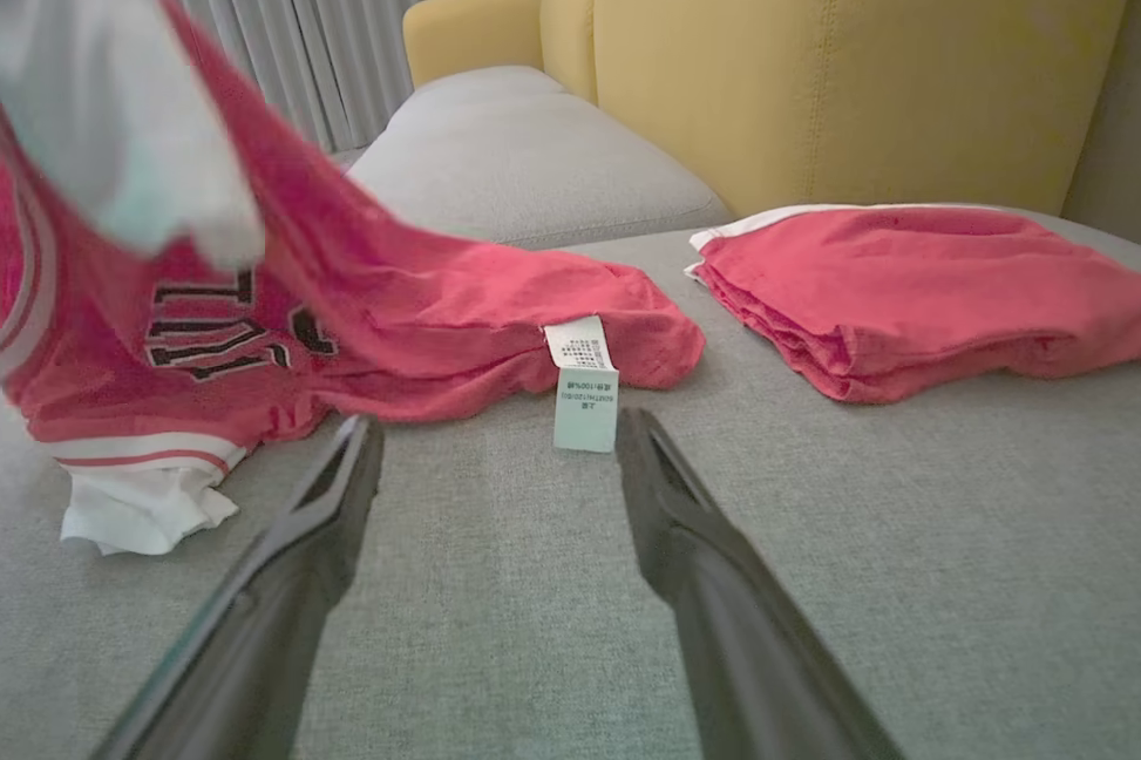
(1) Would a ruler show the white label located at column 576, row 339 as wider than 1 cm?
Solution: yes
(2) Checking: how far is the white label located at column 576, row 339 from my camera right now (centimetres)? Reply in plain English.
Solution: Along the camera's viewing axis, the white label located at column 576, row 339 is 25.0 cm out.
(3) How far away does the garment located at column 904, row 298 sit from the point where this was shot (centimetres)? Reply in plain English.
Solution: The garment located at column 904, row 298 has a depth from the camera of 25.4 cm.
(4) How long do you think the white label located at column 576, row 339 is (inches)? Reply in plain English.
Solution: Measured end to end, the white label located at column 576, row 339 is approximately 2.3 in.
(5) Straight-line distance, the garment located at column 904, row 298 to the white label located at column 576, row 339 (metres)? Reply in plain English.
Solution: The vector from the garment located at column 904, row 298 to the white label located at column 576, row 339 has a length of 0.149 m.
